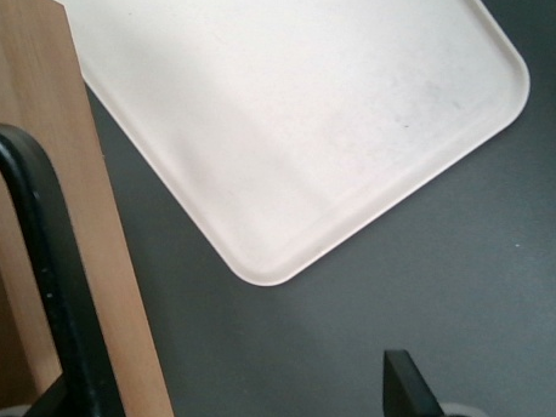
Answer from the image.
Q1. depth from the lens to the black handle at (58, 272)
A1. Roughly 4 in.

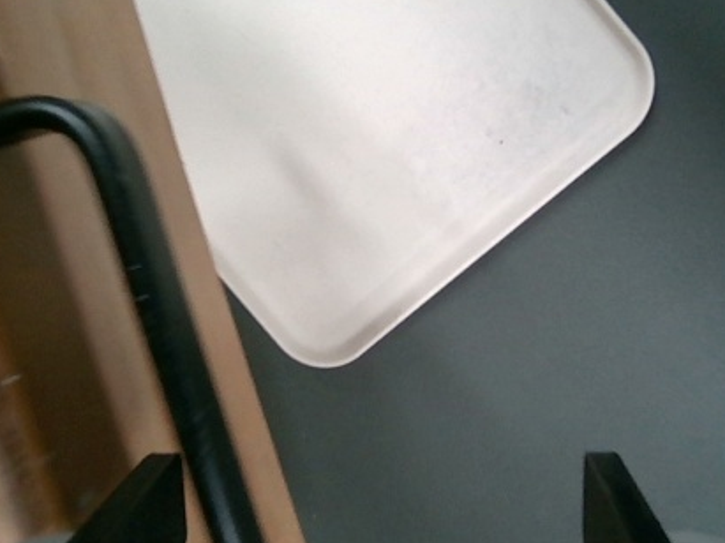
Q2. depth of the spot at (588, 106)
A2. Roughly 14 in.

